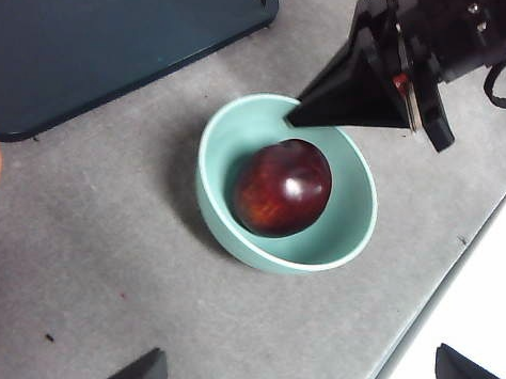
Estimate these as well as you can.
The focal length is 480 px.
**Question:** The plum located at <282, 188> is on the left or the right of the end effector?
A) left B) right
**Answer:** A) left

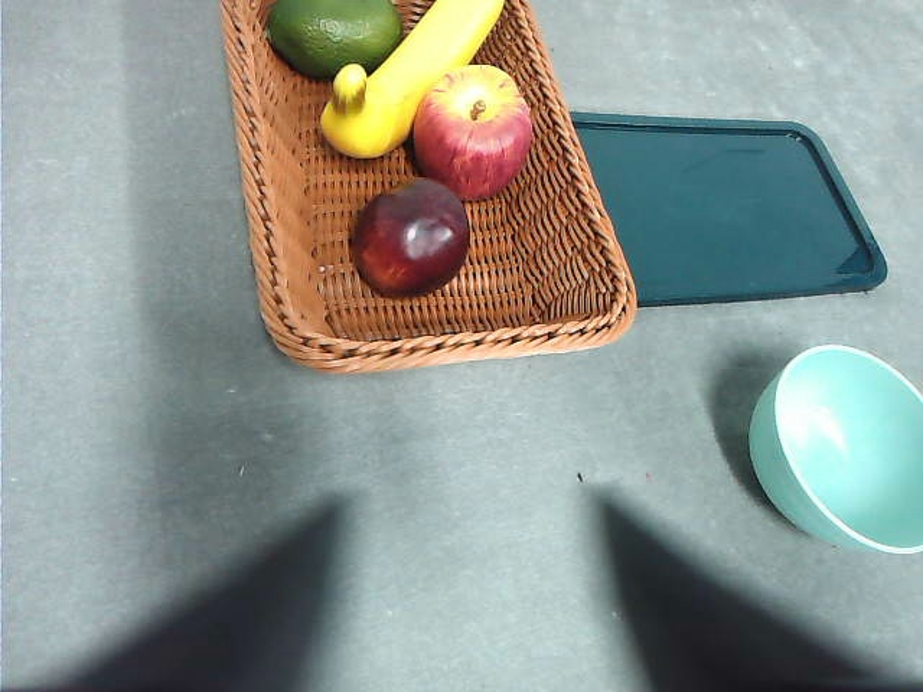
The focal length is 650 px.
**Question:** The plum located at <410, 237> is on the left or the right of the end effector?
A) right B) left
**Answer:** B) left

